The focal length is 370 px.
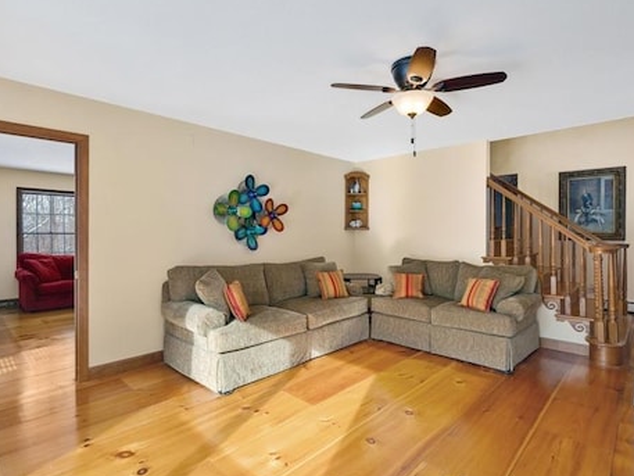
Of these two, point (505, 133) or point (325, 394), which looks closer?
point (325, 394)

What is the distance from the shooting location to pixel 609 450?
2225 mm

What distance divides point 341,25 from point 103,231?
2662mm

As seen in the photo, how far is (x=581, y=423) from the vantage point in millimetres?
2534

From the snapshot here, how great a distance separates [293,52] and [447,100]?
157cm

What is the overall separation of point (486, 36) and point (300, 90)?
142cm

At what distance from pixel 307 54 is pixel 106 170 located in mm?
2149

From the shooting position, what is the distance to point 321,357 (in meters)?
3.88

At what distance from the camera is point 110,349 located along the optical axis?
3.37m

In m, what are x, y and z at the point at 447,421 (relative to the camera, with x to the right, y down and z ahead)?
(0.91, 1.27, 2.59)

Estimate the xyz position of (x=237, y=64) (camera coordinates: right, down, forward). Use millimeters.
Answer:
(-550, -1210, 2555)

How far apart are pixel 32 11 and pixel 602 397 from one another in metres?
4.60

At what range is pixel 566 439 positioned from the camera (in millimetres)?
2354

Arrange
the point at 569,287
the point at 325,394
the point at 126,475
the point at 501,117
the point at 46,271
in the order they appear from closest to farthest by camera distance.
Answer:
the point at 126,475
the point at 325,394
the point at 501,117
the point at 569,287
the point at 46,271

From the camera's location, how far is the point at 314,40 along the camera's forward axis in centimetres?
224

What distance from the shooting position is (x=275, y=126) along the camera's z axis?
4.06 meters

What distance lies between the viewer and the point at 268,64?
8.38 feet

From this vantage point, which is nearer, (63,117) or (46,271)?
(63,117)

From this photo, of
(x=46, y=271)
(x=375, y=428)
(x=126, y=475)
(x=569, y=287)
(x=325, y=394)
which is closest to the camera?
(x=126, y=475)

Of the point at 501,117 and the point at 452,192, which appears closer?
the point at 501,117

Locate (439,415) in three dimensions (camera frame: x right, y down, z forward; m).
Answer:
(0.88, 1.27, 2.67)

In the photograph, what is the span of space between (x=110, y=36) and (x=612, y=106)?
4124mm

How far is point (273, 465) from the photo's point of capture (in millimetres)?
2099
